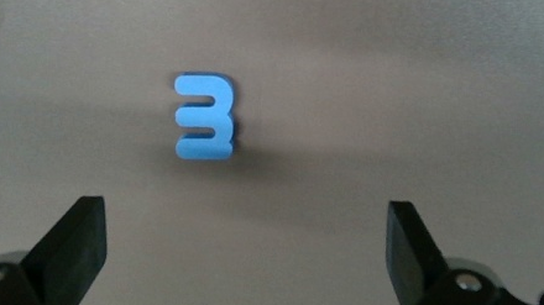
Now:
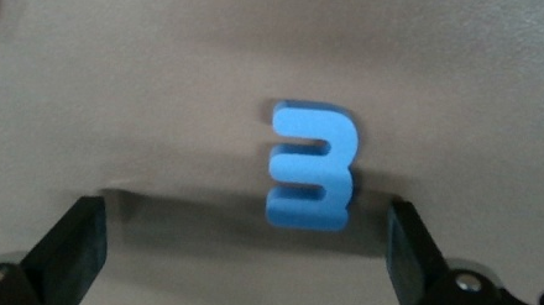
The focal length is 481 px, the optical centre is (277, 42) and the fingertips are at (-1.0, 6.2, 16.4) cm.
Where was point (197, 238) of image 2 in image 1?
[130, 175]
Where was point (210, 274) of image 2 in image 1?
[142, 201]
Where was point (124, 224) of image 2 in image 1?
[76, 170]
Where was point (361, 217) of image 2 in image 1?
[243, 150]
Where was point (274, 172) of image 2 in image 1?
[179, 121]
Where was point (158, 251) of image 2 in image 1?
[103, 188]
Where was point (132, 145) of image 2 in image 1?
[81, 111]
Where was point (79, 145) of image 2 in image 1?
[45, 114]
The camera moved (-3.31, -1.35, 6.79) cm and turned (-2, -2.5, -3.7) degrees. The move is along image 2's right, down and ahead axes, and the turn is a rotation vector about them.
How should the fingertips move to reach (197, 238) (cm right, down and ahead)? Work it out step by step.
Match in image 1: (130, 175)
Lens distortion: small
With the camera's turn undone = (130, 175) rotated by (2, 2.5, 3.7) degrees = (146, 147)
Shift in y = 147 − 238 = -91 px
Pixels from centre = 147 − 42 = 105 px
Depth = (focal length × move down − pixels from centre × move ahead) ÷ shift = (481 × (-1.35) − 105 × 6.79) ÷ (-91) = (-649.35 − 712.95) ÷ (-91) = -1362.3 ÷ (-91) = 15.0 cm
Right of the camera = (x − centre x) × depth ÷ focal length = (197 − 277) × 15.0 ÷ 481 = -2.5 cm
Down from the camera = (y − centre y) × depth ÷ focal length = (238 − 42) × 15.0 ÷ 481 = 6.1 cm
From the fingertips = (right, down, depth) − fingertips = (-2.5, 6.1, 15.0) − (-1.0, 6.2, 16.4) = (-1.5, -0.1, -1.4) cm
Between the fingers? yes
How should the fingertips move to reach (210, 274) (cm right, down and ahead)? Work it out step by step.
Match in image 1: (142, 201)
Lens distortion: small
With the camera's turn undone = (142, 201) rotated by (2, 2.5, 3.7) degrees = (156, 173)
Shift in y = 173 − 274 = -101 px
Pixels from centre = 173 − 42 = 131 px
Depth = (focal length × move down − pixels from centre × move ahead) ÷ shift = (481 × (-1.35) − 131 × 6.79) ÷ (-101) = (-649.35 − 889.49) ÷ (-101) = -1538.84 ÷ (-101) = 15.2 cm
Right of the camera = (x − centre x) × depth ÷ focal length = (210 − 277) × 15.2 ÷ 481 = -2.1 cm
Down from the camera = (y − centre y) × depth ÷ focal length = (274 − 42) × 15.2 ÷ 481 = 7.3 cm
From the fingertips = (right, down, depth) − fingertips = (-2.1, 7.3, 15.2) − (-1.0, 6.2, 16.4) = (-1.1, 1.1, -1.2) cm
Between the fingers? maybe
